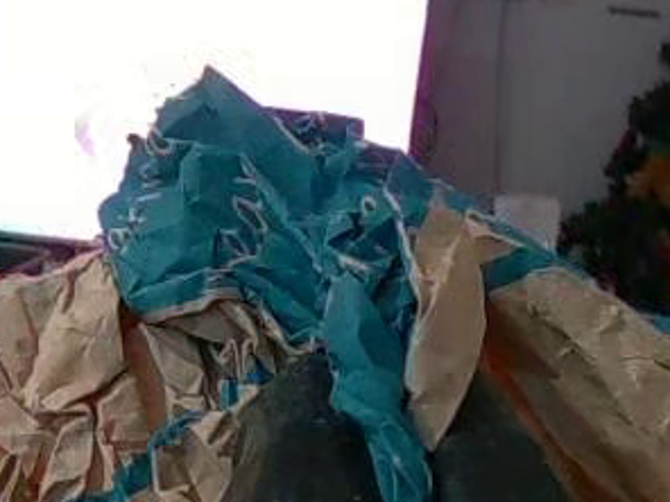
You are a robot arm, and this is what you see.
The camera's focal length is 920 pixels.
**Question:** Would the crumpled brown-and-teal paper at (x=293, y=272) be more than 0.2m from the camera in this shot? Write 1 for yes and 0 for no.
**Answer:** 0

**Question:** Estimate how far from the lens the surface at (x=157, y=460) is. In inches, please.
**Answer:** Somewhere near 4.4in.

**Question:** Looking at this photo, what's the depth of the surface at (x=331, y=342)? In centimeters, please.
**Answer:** It's roughly 8.1cm from the lens.

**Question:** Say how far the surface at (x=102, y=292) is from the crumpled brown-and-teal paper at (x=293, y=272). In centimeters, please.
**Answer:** Around 3.1cm, point to point.

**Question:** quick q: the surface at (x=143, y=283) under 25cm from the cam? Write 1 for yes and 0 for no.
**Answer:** 1

